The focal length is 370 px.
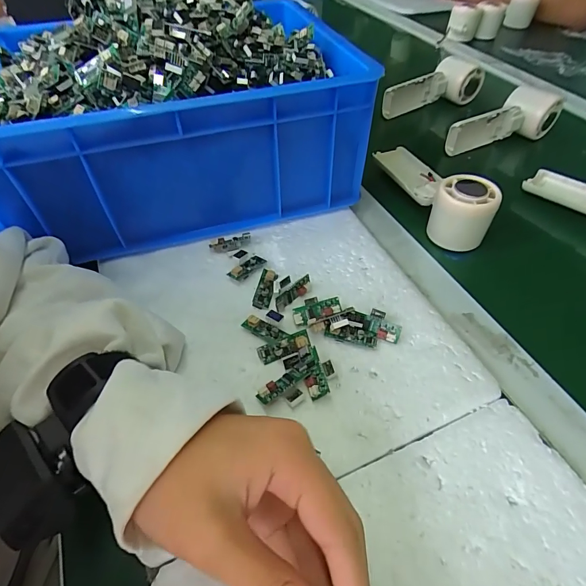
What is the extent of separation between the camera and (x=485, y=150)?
0.501m

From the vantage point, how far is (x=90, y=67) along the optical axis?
0.921 ft

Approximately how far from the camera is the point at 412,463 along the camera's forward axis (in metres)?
0.232

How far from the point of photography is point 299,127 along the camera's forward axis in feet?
1.014

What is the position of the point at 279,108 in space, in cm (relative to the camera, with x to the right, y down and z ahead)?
(-1.0, -14.1, 28.5)

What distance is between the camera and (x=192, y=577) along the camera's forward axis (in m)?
0.197

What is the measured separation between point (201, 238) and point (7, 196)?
0.149 m

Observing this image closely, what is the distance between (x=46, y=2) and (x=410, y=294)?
57.3 centimetres

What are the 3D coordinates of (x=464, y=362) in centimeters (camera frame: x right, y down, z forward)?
(12.5, 5.0, 27.2)

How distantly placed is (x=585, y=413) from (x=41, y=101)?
453mm

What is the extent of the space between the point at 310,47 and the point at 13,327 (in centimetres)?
33.2

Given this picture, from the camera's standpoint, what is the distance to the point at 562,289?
43.3cm

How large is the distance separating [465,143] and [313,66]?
249 mm

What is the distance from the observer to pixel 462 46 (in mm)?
751

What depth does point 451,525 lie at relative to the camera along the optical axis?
21.0cm

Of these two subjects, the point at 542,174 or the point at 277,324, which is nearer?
the point at 277,324

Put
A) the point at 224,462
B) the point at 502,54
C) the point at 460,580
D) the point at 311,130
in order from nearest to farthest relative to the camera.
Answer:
the point at 224,462 < the point at 460,580 < the point at 311,130 < the point at 502,54

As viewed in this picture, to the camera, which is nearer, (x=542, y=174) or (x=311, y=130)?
(x=311, y=130)

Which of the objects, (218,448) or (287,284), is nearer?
(218,448)

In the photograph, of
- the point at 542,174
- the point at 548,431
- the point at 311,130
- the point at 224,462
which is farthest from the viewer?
the point at 542,174

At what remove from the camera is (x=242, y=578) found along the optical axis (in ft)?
0.488

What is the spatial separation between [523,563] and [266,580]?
0.478ft

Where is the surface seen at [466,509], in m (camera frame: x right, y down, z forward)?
(0.100, 0.125, 0.214)
